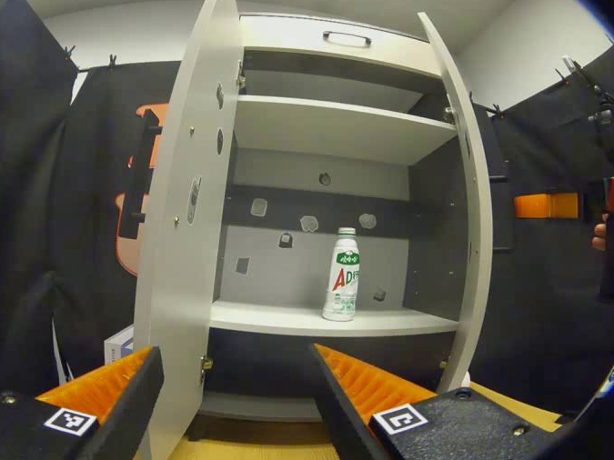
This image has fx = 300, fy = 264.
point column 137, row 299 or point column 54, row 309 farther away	point column 54, row 309
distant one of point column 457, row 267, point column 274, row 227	point column 274, row 227
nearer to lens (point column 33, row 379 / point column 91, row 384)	point column 91, row 384
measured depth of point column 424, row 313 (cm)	65.6
